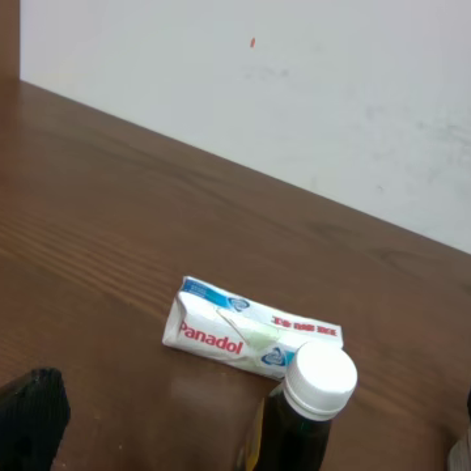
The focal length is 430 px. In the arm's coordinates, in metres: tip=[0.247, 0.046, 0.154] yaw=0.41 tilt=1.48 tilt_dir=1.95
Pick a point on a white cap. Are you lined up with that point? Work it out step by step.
White cap: at (321, 380)
Spot straight below the gripper: below the image
Error right in the image ~ 0.047 m
Error up in the image ~ 0.060 m
Image right, in the arm's axes = (cos(yaw), sin(yaw)) = (cos(0.41), sin(0.41)) = (0.917, 0.399)
Image up, in the arm's axes = (-sin(yaw), cos(yaw)) = (-0.399, 0.917)
Move = error right * image right + error up * image up = 0.047 * (0.917, 0.399) + 0.060 * (-0.399, 0.917) = (0.019, 0.074) m
New position = tip + move = (0.247, 0.046) + (0.019, 0.074) = (0.266, 0.120) m
Distance to move = sqrt(0.019**2 + 0.074**2) = 0.076 m
Lined up (within 0.02 m)? 0.076 >= 0.02, so no
